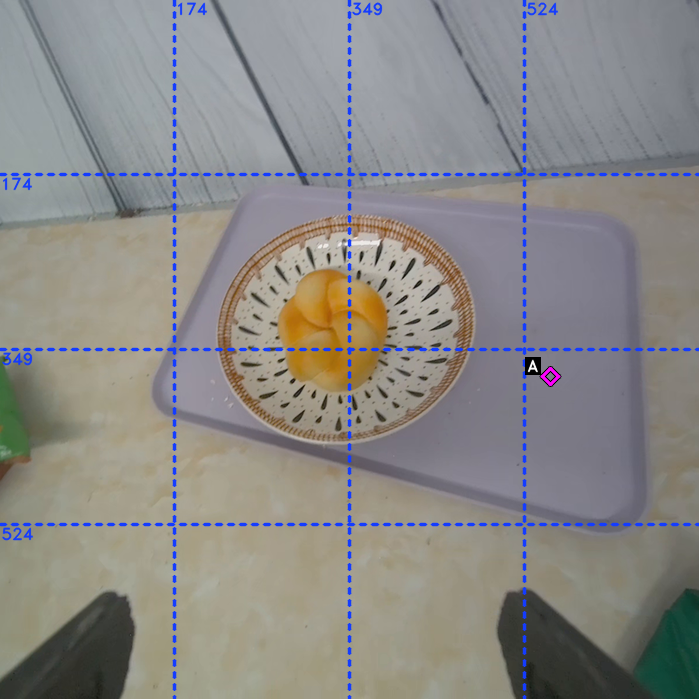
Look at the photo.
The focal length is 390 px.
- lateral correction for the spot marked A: Right.
